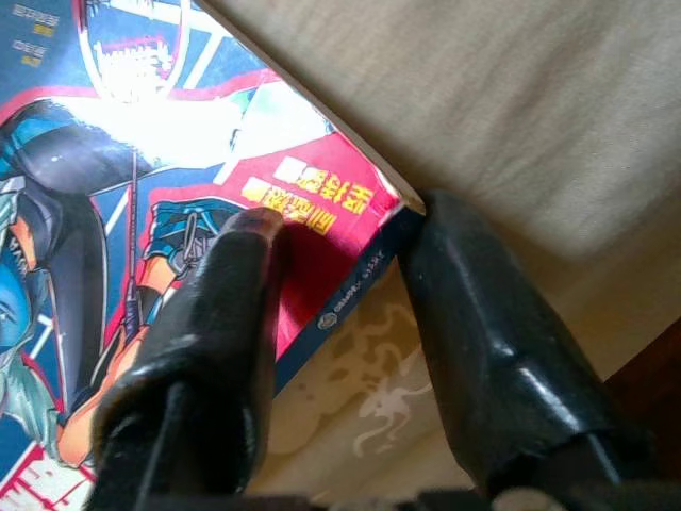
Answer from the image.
Depth comparison between pixel (x=441, y=234) and pixel (x=73, y=258): which is farther?
Options: pixel (x=73, y=258) | pixel (x=441, y=234)

pixel (x=73, y=258)

Let me know the depth of pixel (x=362, y=221).
Options: 2.2in | 3.7in

3.7in

I'd like to know which is nearer the camera: pixel (x=367, y=350) or pixel (x=453, y=210).
Options: pixel (x=453, y=210) | pixel (x=367, y=350)

pixel (x=453, y=210)

Give the depth of pixel (x=320, y=465) relative to the camera.
Options: 11.0in | 5.2in | 2.4in | 23.6in

5.2in

Where along the depth axis is pixel (x=6, y=139), counting from the camera?
Options: 10.9in | 21.4in | 5.6in

5.6in

Between pixel (x=362, y=221) and pixel (x=441, y=234), how far is it?

0.7in

need distance pixel (x=320, y=465) to pixel (x=453, y=210)
Options: 3.6in | 2.3in

3.6in

What is the distance between pixel (x=367, y=350) and pixel (x=6, y=139), measured point to point?
Options: 5.4in | 11.6in

5.4in

